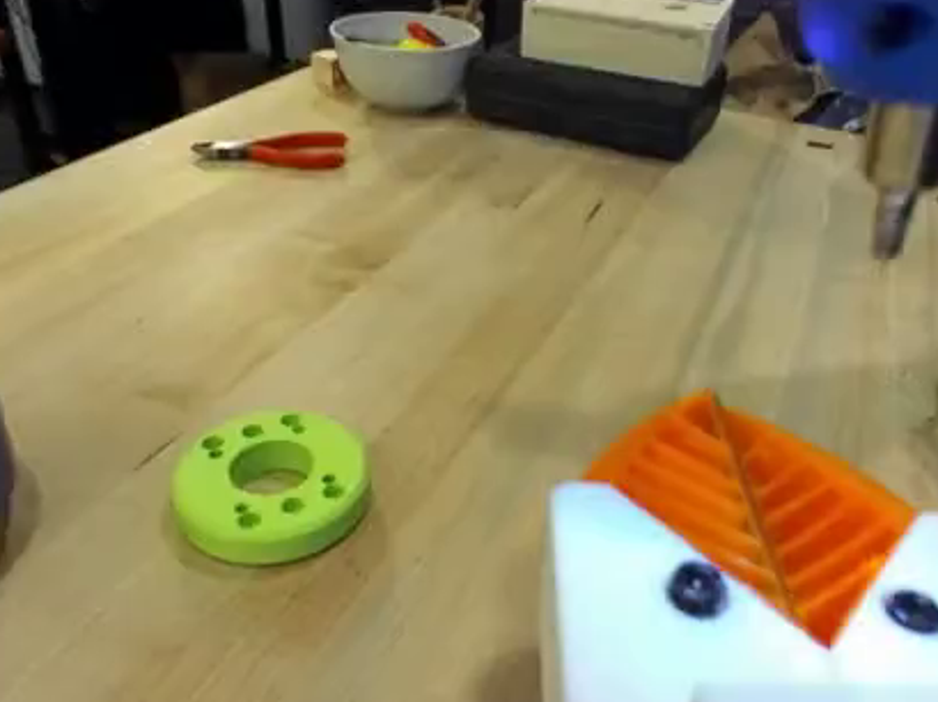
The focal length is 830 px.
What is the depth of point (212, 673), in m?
0.32
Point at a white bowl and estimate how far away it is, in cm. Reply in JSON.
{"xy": [404, 58], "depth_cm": 79.4}
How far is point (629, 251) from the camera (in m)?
0.64
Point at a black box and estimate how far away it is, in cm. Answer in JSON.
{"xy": [592, 99], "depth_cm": 79.0}
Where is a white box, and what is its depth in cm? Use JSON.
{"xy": [631, 26], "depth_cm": 77.4}
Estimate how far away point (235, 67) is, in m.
2.38
